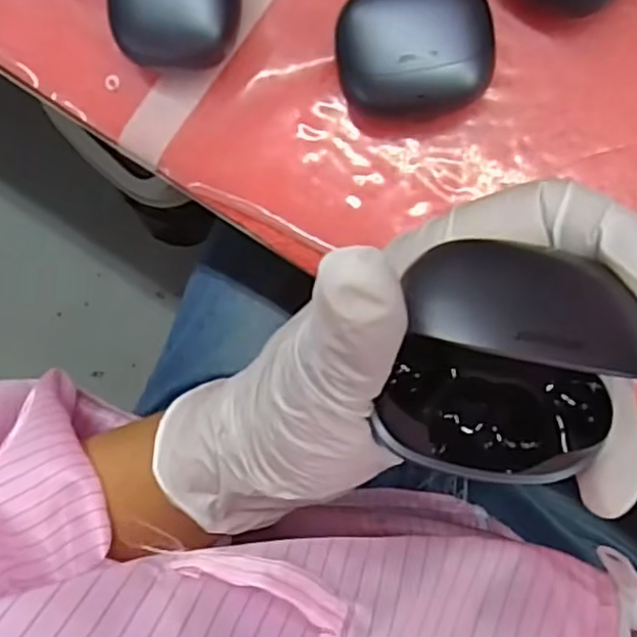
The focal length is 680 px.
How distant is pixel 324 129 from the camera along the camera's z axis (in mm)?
271

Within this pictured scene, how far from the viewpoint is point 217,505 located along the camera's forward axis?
216mm

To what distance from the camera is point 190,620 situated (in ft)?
0.476

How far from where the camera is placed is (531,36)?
0.260 m

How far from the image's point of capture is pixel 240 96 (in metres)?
0.273

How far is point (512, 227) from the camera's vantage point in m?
0.159

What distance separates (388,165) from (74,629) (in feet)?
0.646

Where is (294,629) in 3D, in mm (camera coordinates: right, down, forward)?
(-5, 73, 160)

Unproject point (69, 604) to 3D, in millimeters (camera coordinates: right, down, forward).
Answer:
(-49, 57, 136)

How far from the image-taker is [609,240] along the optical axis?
0.479 ft

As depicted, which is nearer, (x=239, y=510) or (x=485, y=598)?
(x=485, y=598)

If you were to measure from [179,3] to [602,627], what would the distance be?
0.245m

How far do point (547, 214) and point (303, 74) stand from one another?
0.484 feet

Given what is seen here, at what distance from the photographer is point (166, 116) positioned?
0.922 feet

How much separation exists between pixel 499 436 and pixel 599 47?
6.75 inches

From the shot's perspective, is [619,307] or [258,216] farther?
[258,216]

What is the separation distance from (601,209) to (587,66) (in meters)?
0.139

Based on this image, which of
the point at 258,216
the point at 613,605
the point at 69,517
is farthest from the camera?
the point at 258,216

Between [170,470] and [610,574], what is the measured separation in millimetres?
140

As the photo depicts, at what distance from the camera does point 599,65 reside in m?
0.259

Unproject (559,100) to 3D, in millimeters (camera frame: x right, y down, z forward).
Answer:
(93, -84, 261)

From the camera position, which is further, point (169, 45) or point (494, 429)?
point (169, 45)

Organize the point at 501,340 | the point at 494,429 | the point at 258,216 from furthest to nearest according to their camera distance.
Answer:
the point at 258,216
the point at 494,429
the point at 501,340
